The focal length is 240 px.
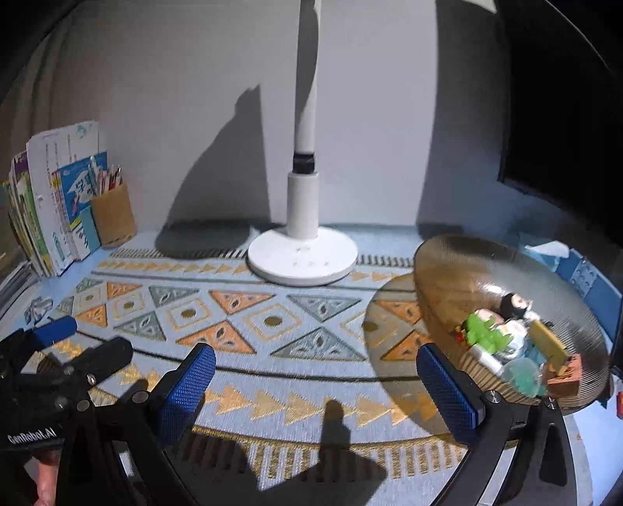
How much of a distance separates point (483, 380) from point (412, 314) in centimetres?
14.5

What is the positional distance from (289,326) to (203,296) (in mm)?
116

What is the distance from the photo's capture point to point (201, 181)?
15.38 inches

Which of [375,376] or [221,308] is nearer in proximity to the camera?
[375,376]

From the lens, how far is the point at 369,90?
11.50 inches

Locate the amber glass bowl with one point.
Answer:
(467,273)

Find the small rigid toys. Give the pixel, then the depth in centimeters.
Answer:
(506,343), 15.7 centimeters

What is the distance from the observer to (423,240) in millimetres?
412

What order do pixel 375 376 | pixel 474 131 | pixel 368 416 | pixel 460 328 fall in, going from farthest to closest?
pixel 474 131 > pixel 460 328 > pixel 375 376 > pixel 368 416

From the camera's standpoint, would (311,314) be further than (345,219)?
No

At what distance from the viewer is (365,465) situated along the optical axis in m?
0.123

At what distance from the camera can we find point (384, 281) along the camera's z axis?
0.309 metres

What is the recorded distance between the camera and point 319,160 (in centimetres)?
36.7

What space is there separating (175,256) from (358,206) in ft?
1.070

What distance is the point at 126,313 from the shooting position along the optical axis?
23.0 cm

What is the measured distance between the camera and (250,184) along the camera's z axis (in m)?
0.395

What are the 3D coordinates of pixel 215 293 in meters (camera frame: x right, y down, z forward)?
(-0.121, 0.022, 0.275)

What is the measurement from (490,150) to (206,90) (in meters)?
0.529

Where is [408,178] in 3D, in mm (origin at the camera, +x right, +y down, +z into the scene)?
(164, -169, 372)
